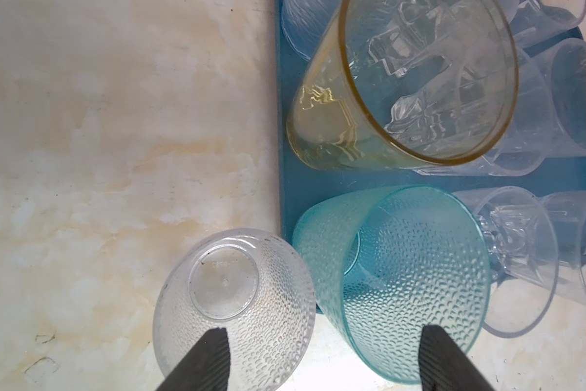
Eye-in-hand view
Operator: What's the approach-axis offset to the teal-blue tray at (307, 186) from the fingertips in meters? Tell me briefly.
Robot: 0.150 m from the fingertips.
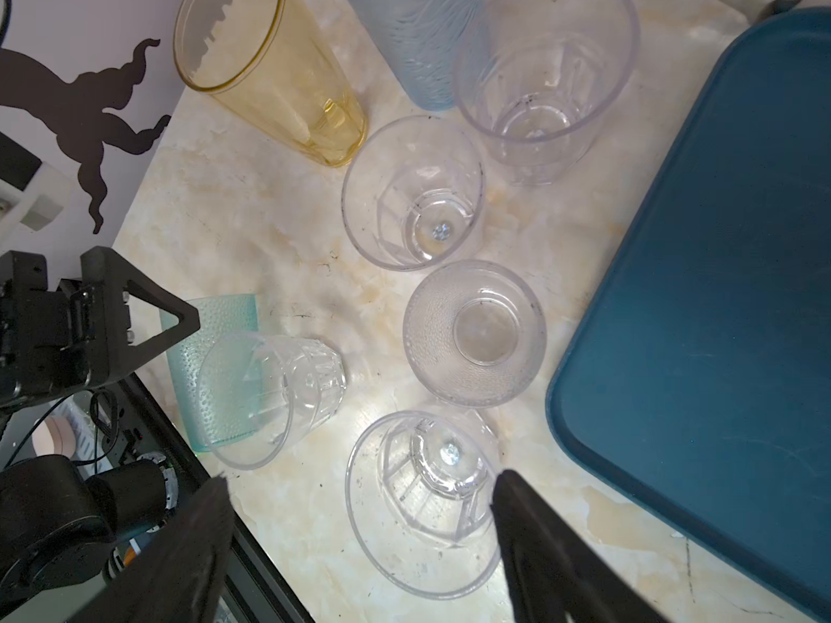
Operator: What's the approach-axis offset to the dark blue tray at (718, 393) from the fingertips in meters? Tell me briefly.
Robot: 0.096 m from the fingertips.
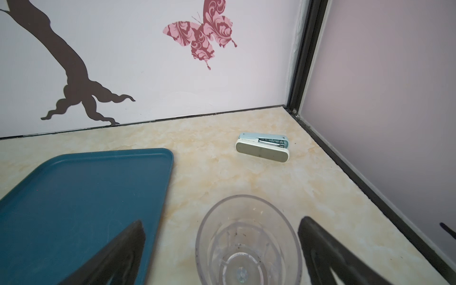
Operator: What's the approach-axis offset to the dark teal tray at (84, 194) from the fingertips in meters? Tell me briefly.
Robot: 0.143 m from the fingertips.
